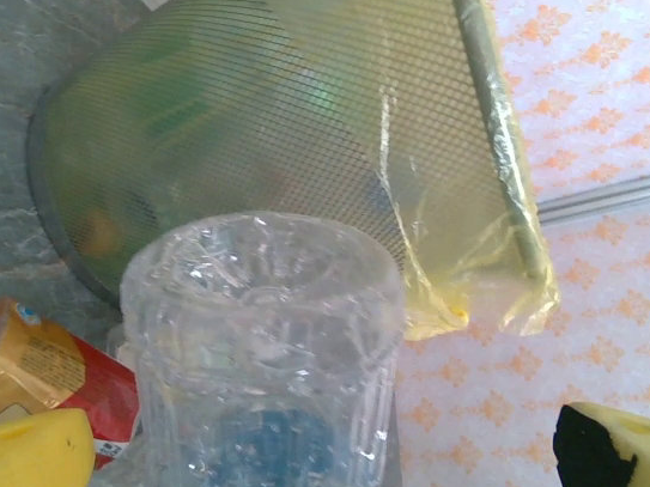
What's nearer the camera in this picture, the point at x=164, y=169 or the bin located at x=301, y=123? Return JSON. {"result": "bin located at x=301, y=123"}
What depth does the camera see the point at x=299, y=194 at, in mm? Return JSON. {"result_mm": 228}
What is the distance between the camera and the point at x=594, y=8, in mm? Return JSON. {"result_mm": 530}
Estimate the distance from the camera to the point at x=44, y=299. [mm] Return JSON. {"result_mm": 292}
